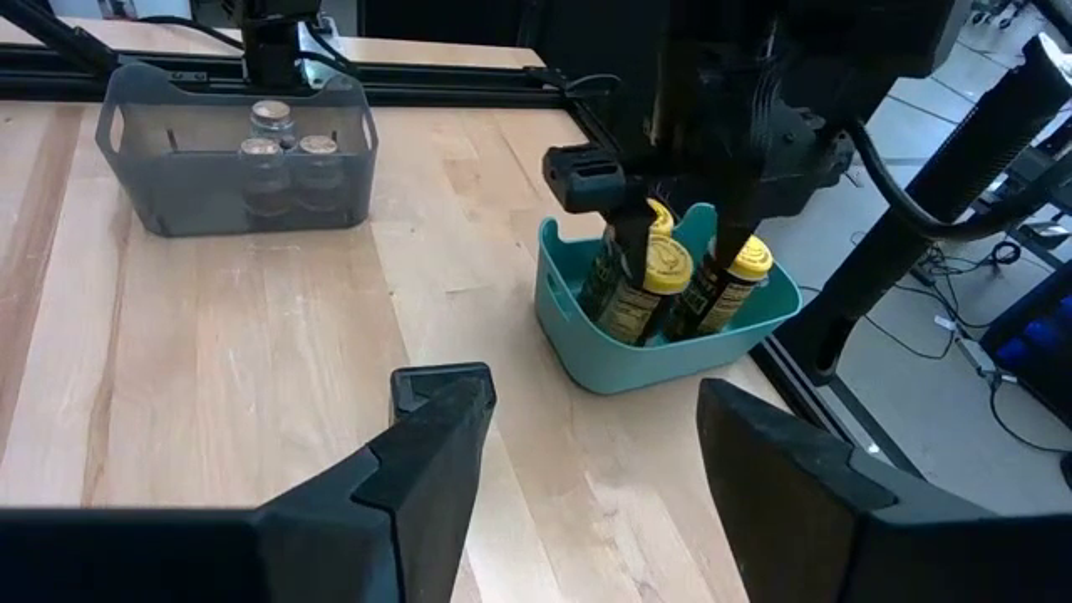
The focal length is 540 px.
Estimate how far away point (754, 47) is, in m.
0.267
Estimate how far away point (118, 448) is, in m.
0.320
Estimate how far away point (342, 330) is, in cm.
41.5
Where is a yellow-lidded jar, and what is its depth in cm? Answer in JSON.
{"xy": [633, 310], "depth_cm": 39.8}
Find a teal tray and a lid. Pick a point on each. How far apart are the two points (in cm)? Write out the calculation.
Teal tray: pixel (612, 367), depth ≈ 39.4 cm
Lid: pixel (667, 275), depth ≈ 37.1 cm
Gap across the image ≈ 7.4 cm
Depth gap = 39.4 − 37.1 = 2.3 cm
Distance = √(gap across the image² + depth gap²) = √(7.4² + 2.3²) = 7.7 cm
